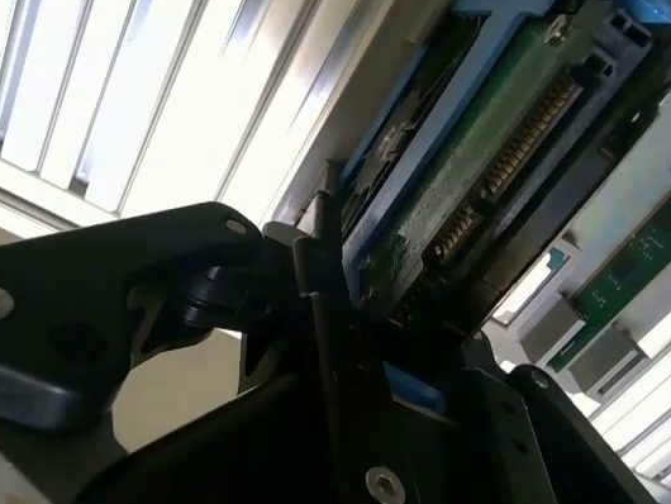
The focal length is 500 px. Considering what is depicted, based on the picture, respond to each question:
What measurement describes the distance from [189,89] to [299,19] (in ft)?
0.185

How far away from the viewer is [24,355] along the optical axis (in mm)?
64

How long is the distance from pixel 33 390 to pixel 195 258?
0.136ft

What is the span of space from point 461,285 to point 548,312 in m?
0.164

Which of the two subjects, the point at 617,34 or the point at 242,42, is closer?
the point at 617,34

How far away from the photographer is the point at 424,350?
0.383 feet

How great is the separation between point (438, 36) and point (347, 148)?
59 mm

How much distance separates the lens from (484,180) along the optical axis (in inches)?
4.22

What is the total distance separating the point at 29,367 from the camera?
6.3 centimetres

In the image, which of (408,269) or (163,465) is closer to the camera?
(163,465)

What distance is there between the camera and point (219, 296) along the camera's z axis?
0.356 feet

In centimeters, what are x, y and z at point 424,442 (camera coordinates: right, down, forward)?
(1.6, 3.4, 8.8)

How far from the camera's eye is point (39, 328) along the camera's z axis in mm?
69

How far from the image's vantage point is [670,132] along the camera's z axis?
8.28 inches

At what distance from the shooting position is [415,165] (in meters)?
0.133

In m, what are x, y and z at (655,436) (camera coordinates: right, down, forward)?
(0.200, 0.115, 0.303)

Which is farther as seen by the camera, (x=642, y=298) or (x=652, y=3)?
(x=642, y=298)

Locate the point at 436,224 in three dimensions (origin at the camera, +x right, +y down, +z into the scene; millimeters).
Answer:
(23, -6, 114)

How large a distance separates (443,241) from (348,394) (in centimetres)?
4.8

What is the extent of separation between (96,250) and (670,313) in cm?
28.1

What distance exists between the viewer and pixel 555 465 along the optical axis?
9.5 cm

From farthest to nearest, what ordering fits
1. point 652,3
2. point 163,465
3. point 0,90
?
point 0,90
point 652,3
point 163,465

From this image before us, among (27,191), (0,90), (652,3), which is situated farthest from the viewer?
(27,191)
